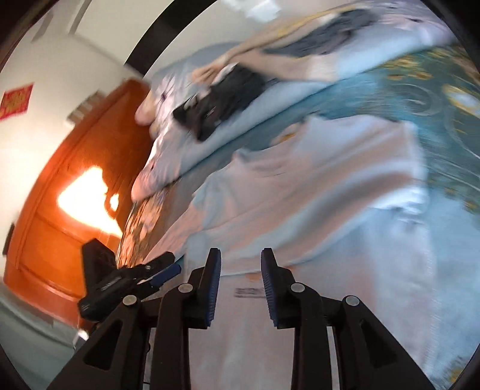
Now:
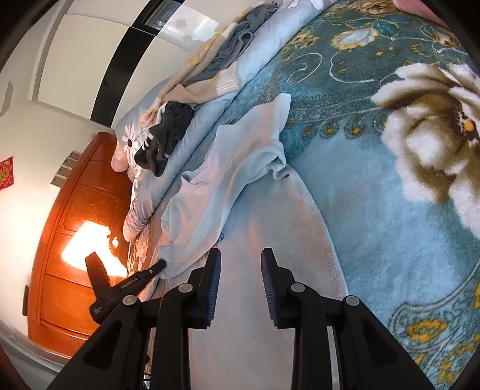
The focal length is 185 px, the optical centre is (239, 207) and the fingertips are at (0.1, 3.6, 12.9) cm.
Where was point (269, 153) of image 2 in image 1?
[406, 190]
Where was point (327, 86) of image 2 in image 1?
[446, 139]
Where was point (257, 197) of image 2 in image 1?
[371, 230]
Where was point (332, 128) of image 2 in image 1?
[454, 190]
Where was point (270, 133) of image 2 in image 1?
[411, 169]
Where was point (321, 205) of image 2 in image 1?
[440, 267]
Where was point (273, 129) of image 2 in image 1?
[413, 165]
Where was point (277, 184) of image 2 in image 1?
[400, 226]
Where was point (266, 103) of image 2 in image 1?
[382, 120]
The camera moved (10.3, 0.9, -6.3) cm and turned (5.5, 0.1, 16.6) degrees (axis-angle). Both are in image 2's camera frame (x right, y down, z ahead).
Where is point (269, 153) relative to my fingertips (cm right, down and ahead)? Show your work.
Match in image 1: (406, 190)
Lens distortion: too large to triangulate
Depth ≈ 16.8 cm
Right of the camera ≈ 2.9 cm
Down from the camera ≈ -5.1 cm
From the fingertips = (right, down, depth) - fingertips = (2.9, -5.1, 16.8) - (0.1, 3.6, 12.9) = (2.8, -8.7, 3.9) cm
Would closing now pinch that exact spot? no
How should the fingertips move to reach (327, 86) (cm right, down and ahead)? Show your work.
Match in image 1: (446, 139)
Lens distortion: too large to triangulate
Depth ≈ 16.2 cm
Right of the camera ≈ 10.2 cm
Down from the camera ≈ -14.0 cm
From the fingertips = (right, down, depth) - fingertips = (10.2, -14.0, 16.2) - (0.1, 3.6, 12.9) = (10.1, -17.6, 3.3) cm
Would closing now pinch that exact spot? no
